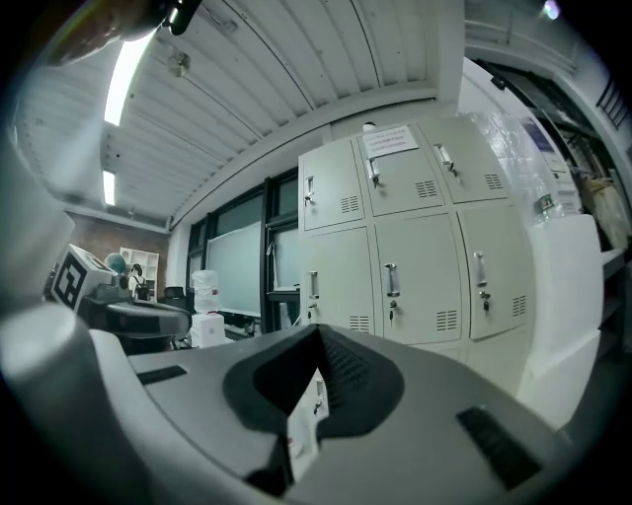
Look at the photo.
Out of the spot at pixel x=392, y=200 and the spot at pixel x=268, y=240, closest to the camera is the spot at pixel x=392, y=200.
The depth gap between the spot at pixel x=346, y=257 and the farther spot at pixel x=245, y=198 is 1753 millimeters.
The range from the camera to the lockers at x=415, y=246 is 443 millimeters.
Comparing the spot at pixel x=324, y=297 and the spot at pixel x=407, y=254, the more distant object is the spot at pixel x=324, y=297.
In camera coordinates, the spot at pixel x=308, y=197 has a depth of 632 millimeters.
